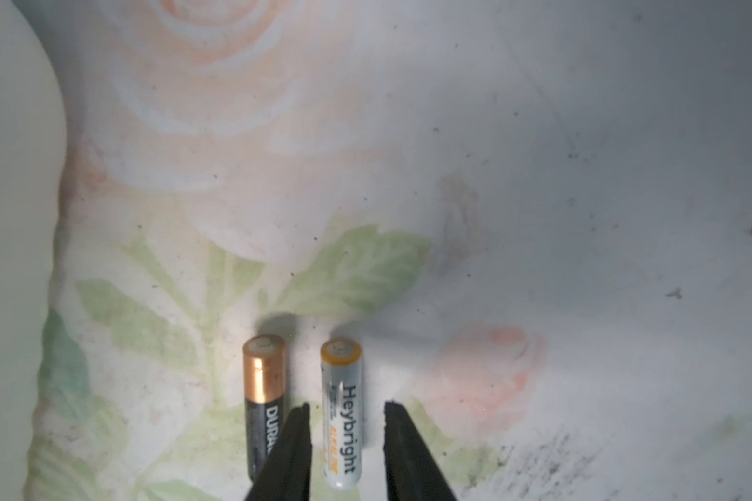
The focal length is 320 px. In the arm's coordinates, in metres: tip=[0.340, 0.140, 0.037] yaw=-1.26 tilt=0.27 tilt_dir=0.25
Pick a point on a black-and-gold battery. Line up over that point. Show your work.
Black-and-gold battery: pixel (263, 385)
Spot straight below the gripper: (338, 388)
Gap right in the picture ≈ -0.024 m
Gap up in the picture ≈ 0.001 m
Picture right, in the arm's axes = (cos(yaw), sin(yaw)) = (cos(-1.26), sin(-1.26)) = (0.306, -0.952)
Picture up, in the arm's axes = (-sin(yaw), cos(yaw)) = (0.952, 0.306)
Move = gap right * picture right + gap up * picture up = -0.024 * (0.306, -0.952) + 0.001 * (0.952, 0.306) = (-0.006, 0.023) m
Goal = tip + move = (0.340, 0.140) + (-0.006, 0.023) = (0.334, 0.163) m
Length of the move = sqrt((-0.006)^2 + 0.023^2) = 0.024 m
Lined up before the move (within 0.02 m)? 0.024 >= 0.02, so no
